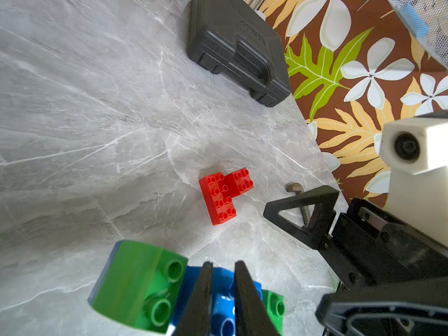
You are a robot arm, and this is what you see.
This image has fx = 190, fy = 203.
Tell me how far into the scene the surface at <158, 28> sits, measured from the camera.
Estimated at 0.318 metres.

please estimate depth for the surface at <53, 183>
0.173 metres from the camera.

Tell me the distance from the viewpoint to the green brick at <135, 282>.
Roughly 0.089 metres from the viewpoint.

Which is the closer of the two, the bolt at <294, 187> or the surface at <135, 261>?
The nearer one is the surface at <135, 261>.

From where this photo was taken, how far away is the surface at <60, 62>?
The depth is 0.208 metres.

I'd like the distance from the camera to the surface at <116, 195>.
Around 0.201 metres.

Give me the depth of the surface at <126, 94>.
Approximately 0.244 metres.

